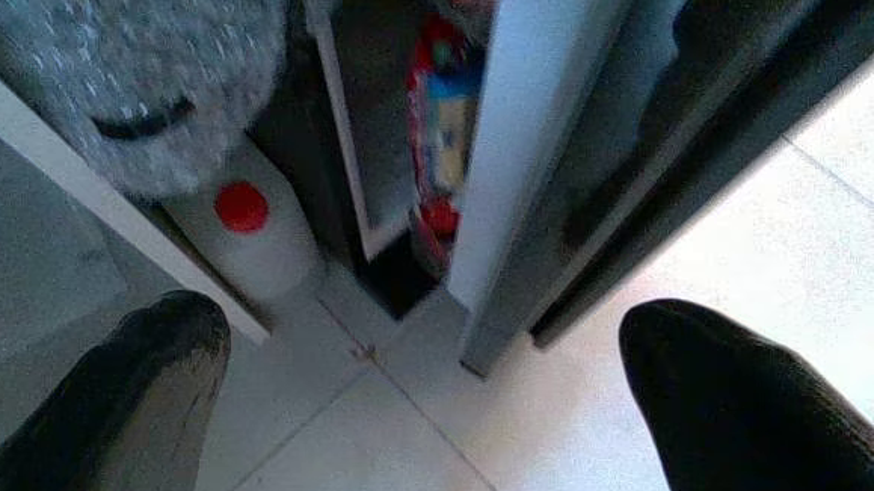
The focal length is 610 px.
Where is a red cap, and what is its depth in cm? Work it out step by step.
Location: (242, 209)
Endpoints: (223, 187), (259, 230)
Apparent span = sqrt((259 - 223)^2 + (230 - 187)^2) = 56 px
Actual span ≈ 5.2 cm
Distance = focal length * actual span / apparent span = 610 * 5.2 / 56 = 56.6 cm
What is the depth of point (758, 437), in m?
0.072
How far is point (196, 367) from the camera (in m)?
0.086
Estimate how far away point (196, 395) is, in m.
0.087
